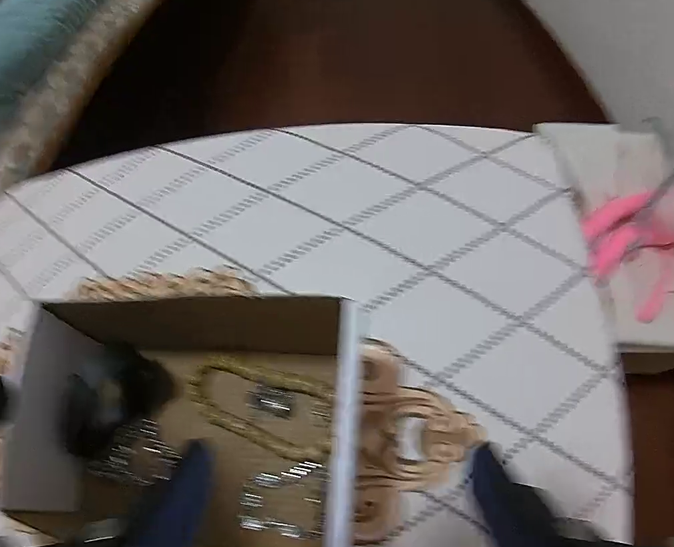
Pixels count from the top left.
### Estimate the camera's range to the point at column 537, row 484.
Depth: 18.2 centimetres.

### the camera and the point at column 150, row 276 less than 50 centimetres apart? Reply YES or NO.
YES

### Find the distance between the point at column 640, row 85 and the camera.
Around 66.5 centimetres.

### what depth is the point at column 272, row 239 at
Estimated at 27.0 centimetres.

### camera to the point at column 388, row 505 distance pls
18.7 centimetres, roughly.

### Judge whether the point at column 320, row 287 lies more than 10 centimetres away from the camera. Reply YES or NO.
YES

